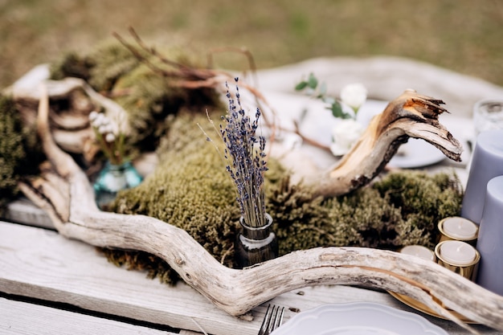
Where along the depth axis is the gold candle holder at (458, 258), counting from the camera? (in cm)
78.2 cm
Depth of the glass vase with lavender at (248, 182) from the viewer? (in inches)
31.3 in
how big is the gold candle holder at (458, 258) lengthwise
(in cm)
5.3 cm
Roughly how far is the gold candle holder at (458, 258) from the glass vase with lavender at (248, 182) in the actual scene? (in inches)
9.8 in
